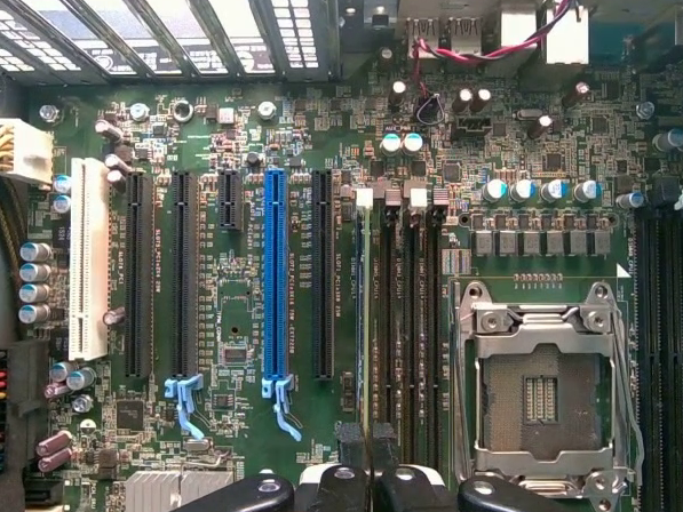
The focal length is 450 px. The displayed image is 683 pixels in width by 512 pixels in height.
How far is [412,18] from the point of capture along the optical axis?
187 millimetres

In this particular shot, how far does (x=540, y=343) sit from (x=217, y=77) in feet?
0.61

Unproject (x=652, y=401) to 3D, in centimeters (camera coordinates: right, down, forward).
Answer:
(13.8, 6.5, 19.5)

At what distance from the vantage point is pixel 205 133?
0.677 ft

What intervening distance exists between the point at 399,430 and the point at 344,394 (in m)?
0.03

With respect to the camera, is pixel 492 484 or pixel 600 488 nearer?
pixel 492 484

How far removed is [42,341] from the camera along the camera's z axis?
7.70 inches

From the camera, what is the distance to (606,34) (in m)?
0.19

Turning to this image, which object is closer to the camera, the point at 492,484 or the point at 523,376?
the point at 492,484

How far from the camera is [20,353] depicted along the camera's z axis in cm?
18.5

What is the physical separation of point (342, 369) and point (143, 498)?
101mm

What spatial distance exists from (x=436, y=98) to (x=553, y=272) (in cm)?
9.2

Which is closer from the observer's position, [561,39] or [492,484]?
[492,484]

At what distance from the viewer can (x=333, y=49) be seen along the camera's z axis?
0.18 metres

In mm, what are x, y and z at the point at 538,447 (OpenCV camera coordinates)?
(86, 84, 194)

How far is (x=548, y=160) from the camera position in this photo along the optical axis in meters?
0.20

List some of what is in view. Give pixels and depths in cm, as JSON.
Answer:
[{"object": "ram", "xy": [366, 327], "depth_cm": 19.2}]

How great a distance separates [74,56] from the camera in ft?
0.60
